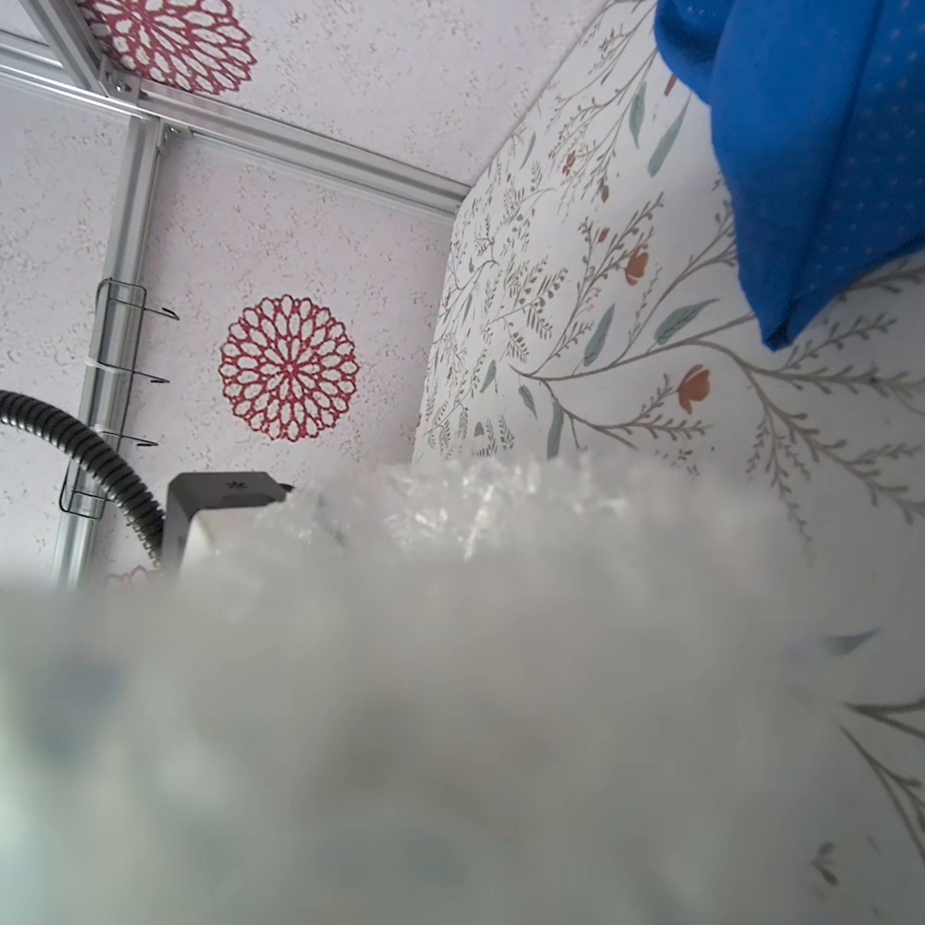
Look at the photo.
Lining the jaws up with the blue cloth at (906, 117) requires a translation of 10.2 cm to the right and 9.8 cm up.
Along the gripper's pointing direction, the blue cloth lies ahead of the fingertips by 6.3 cm.
